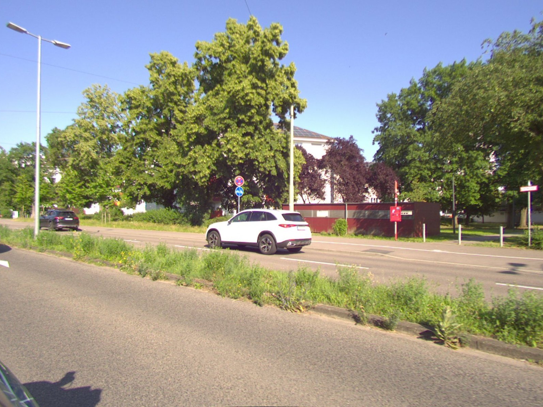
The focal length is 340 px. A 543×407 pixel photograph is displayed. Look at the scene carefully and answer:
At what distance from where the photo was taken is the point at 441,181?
45942 mm

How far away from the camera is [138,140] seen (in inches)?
1333

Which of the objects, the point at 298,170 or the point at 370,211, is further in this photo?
the point at 298,170

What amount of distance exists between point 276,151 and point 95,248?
19.3 m

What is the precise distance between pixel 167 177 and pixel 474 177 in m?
41.0

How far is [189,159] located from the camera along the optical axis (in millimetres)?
25193

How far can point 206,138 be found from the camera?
29106 millimetres

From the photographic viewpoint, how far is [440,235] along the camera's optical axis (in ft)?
75.2

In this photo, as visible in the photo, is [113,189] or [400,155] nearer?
[113,189]

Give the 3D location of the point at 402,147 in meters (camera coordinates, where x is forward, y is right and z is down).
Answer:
(53.64, 20.64, -8.58)

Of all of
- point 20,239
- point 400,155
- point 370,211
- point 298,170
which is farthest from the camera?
point 400,155

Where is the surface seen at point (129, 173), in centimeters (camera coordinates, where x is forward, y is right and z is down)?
(3422, -1439, -299)

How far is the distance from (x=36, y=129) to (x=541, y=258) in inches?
784

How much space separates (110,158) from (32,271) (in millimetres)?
39366

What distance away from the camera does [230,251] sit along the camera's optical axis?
43.3 feet

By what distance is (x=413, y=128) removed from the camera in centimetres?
4970

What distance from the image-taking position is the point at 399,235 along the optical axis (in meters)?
21.6

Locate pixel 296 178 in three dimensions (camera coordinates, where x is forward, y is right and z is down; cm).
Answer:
(2683, 198, -190)

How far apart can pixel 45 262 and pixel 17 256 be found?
232 centimetres

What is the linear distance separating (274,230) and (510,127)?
36.6ft

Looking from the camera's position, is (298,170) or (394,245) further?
(298,170)

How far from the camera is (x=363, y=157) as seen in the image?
136 feet

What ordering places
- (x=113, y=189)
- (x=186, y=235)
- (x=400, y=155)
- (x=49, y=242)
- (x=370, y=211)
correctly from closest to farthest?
(x=49, y=242) → (x=186, y=235) → (x=370, y=211) → (x=113, y=189) → (x=400, y=155)
